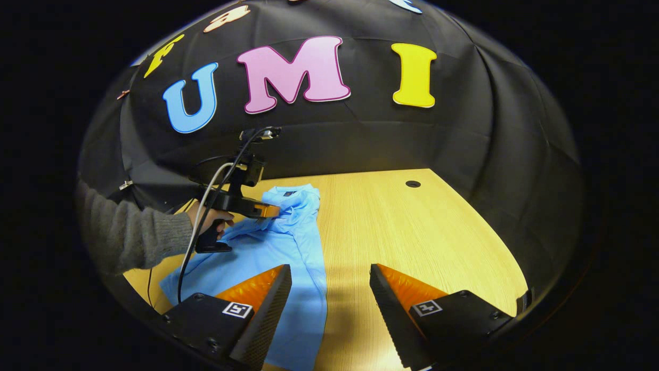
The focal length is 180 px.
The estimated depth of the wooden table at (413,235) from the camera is 313 mm.
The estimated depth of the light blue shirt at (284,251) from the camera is 324 mm.
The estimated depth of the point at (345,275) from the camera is 254 mm.
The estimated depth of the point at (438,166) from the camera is 617 mm.
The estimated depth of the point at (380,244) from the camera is 311 mm.
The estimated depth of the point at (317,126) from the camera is 572 mm.
